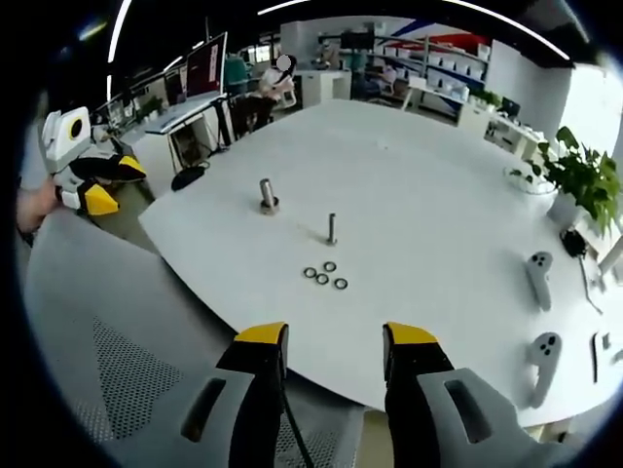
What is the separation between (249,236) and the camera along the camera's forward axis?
33.9 cm

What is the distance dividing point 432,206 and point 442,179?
0.133m

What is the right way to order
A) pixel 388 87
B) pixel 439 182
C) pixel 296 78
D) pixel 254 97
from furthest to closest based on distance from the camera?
pixel 388 87 → pixel 296 78 → pixel 254 97 → pixel 439 182

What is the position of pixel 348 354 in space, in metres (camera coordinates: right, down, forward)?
(0.026, 0.142, 0.215)

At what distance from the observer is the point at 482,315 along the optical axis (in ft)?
0.760

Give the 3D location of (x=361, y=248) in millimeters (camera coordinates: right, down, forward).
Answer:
(54, 21, 321)

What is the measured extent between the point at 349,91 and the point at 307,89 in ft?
3.018

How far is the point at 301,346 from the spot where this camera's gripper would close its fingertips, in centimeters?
13.1

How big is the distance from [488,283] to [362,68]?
15.433 feet

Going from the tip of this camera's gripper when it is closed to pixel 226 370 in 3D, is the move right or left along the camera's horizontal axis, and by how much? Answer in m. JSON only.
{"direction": "left", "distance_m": 0.050}

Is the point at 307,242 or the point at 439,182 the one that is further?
the point at 439,182

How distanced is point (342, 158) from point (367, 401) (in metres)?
0.515

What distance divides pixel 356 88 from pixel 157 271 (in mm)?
4576

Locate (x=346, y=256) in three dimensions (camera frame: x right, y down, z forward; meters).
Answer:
(0.029, 0.033, 0.310)

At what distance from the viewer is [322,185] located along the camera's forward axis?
429 mm

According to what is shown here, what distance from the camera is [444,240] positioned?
1.083ft

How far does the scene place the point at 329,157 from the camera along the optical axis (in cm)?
51.7

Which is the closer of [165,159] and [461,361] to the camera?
[461,361]

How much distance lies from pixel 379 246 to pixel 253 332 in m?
0.264

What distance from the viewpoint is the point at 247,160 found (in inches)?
20.59

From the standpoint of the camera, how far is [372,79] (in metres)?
3.391

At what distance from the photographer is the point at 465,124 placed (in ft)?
6.593

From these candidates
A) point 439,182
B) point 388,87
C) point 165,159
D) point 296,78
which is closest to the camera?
point 439,182

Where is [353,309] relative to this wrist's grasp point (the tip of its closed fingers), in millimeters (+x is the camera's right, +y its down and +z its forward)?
(23, 42, 127)

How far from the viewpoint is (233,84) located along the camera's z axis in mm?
1569

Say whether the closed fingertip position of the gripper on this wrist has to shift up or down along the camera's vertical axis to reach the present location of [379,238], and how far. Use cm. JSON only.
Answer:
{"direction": "up", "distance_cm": 5.0}

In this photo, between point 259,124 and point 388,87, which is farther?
point 388,87
